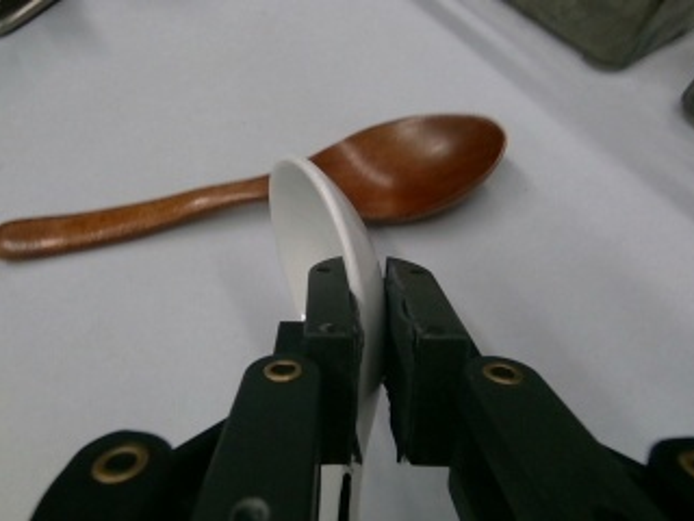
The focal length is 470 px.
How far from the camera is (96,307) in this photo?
0.154 metres

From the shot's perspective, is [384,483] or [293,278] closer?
[384,483]

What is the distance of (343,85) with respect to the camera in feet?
0.651

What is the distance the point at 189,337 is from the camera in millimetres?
147

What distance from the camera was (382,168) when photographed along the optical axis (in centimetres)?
15.7

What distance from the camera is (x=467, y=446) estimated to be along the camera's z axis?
0.069 m

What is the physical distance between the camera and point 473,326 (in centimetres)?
14.3

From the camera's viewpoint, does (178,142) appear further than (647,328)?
Yes

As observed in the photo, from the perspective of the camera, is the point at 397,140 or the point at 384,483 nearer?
the point at 384,483

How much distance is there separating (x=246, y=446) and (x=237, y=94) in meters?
0.179

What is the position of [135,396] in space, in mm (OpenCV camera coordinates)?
(-64, 41, 138)

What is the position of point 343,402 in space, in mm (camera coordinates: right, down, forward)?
(-1, 22, 74)

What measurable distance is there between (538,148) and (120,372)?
16.2 centimetres

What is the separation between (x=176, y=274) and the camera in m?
0.159

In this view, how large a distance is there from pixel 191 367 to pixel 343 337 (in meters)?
0.086

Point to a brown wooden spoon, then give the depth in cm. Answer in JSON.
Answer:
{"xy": [402, 163], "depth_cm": 15.7}

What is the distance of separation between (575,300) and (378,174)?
7.2cm

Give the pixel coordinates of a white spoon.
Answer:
(319, 211)

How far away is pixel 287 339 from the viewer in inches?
3.37
